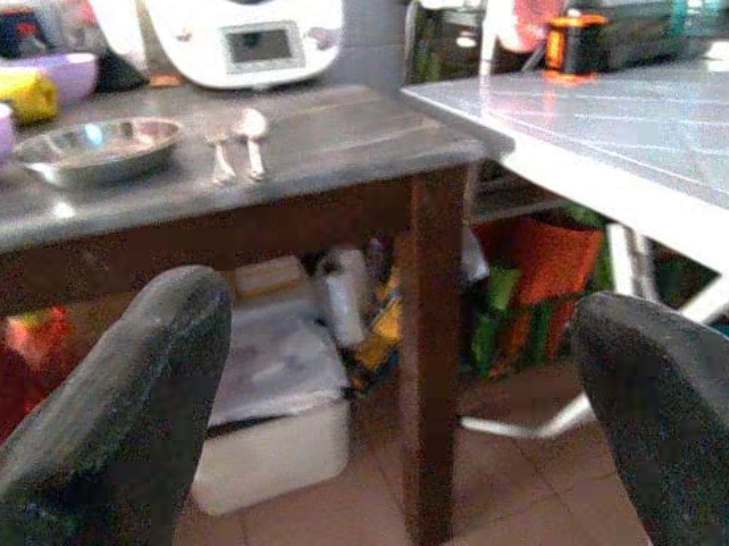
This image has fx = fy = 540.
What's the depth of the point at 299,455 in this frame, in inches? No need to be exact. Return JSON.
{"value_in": 38}
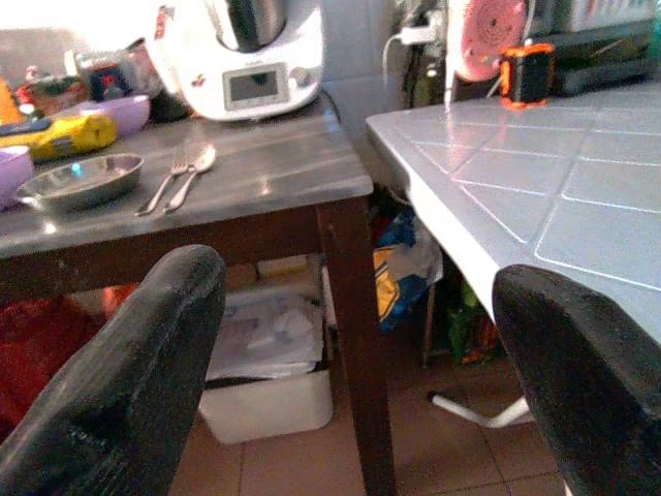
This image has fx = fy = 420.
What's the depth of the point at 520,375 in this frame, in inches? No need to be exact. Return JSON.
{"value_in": 4}
